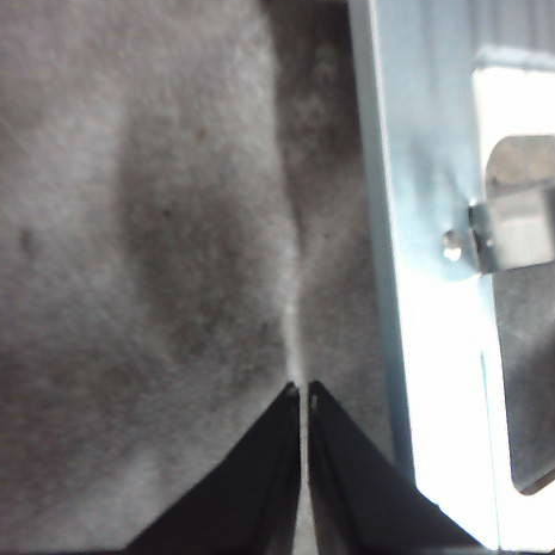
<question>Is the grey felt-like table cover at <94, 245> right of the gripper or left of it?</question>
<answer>left</answer>
